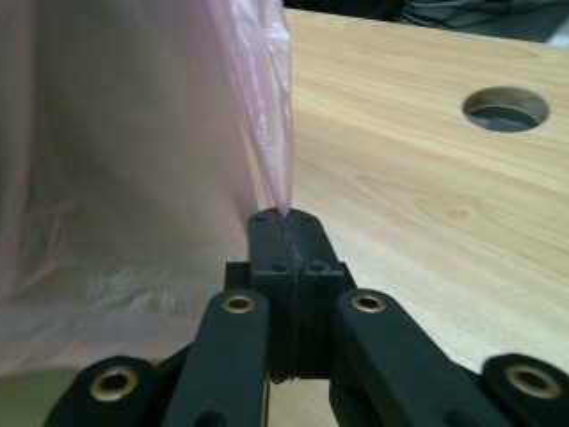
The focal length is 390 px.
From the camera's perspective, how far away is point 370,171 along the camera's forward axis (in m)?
0.251

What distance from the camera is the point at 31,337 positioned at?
19.4cm

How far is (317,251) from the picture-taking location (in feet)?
0.302

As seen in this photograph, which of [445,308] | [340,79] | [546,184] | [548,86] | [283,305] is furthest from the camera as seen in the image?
[340,79]

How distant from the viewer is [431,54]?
32.4 cm

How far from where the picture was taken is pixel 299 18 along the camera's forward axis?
40.6 cm

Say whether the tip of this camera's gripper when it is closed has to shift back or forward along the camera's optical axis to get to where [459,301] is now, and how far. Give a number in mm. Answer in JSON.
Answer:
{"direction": "forward", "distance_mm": 77}

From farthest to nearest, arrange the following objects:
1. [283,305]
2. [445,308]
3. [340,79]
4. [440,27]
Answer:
1. [440,27]
2. [340,79]
3. [445,308]
4. [283,305]

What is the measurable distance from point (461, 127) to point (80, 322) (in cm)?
26.1

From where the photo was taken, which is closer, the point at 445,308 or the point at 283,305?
the point at 283,305

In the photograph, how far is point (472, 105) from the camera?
11.14 inches

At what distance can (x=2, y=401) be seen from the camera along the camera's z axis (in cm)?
18.5

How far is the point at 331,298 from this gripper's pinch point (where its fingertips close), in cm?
3.3

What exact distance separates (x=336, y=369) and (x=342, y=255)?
0.450 ft

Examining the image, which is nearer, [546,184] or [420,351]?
[420,351]

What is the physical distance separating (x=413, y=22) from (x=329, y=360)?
183.6 centimetres

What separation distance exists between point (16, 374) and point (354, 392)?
20.1cm

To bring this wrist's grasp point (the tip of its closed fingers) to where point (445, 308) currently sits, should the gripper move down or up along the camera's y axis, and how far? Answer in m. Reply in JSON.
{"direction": "down", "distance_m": 0.038}

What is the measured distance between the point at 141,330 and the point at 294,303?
0.140 meters

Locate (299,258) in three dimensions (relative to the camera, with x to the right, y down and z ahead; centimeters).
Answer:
(0.3, 1.0, 9.0)

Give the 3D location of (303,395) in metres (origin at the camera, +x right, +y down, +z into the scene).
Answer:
(0.008, 0.081, 0.172)

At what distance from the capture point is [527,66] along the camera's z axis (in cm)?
29.4

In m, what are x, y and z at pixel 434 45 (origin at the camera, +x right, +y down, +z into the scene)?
(0.124, -0.140, 0.332)

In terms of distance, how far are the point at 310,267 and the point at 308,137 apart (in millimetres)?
208

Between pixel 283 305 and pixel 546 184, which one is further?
pixel 546 184

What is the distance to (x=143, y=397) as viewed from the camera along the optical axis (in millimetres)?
54

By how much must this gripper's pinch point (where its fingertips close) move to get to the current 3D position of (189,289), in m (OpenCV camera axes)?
(-0.049, 0.033, 0.087)
